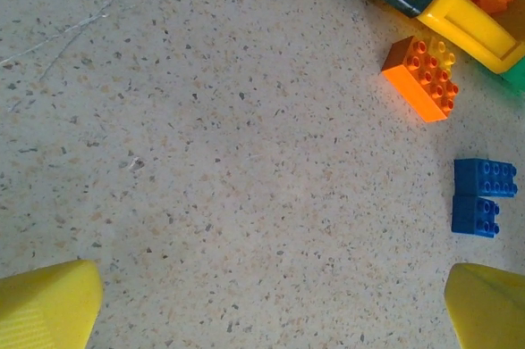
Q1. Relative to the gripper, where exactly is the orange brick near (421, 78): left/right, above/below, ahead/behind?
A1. 10.9 cm to the right, then 0.5 cm up, then 18.6 cm forward.

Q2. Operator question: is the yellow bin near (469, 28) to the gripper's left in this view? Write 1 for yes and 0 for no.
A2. 0

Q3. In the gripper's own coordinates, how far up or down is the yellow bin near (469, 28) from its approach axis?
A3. 3.8 cm up.

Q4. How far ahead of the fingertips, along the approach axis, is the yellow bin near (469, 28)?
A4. 21.3 cm.

